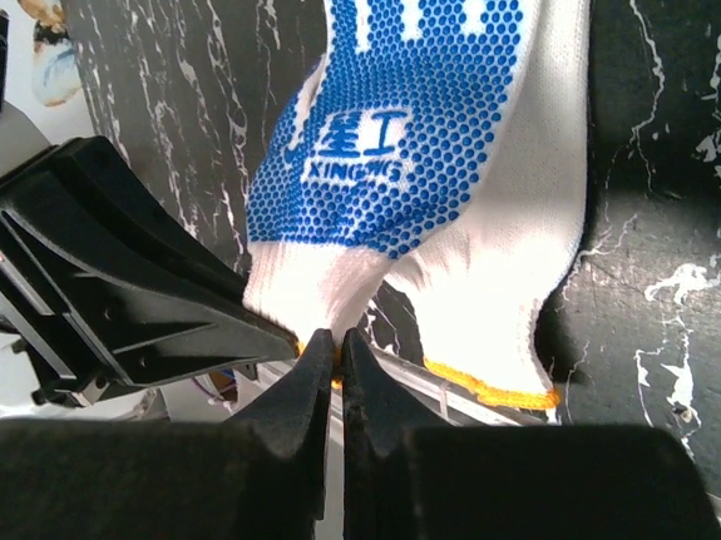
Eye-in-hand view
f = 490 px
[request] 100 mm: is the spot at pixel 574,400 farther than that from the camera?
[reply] yes
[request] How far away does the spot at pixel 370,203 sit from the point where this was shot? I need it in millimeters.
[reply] 175 mm
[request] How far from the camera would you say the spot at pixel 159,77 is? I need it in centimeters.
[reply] 41.8 cm
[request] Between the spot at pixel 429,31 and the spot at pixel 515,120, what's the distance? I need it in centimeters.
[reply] 4.6 cm
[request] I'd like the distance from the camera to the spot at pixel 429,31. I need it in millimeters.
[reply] 182 mm
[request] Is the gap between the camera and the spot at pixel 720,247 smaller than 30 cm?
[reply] yes
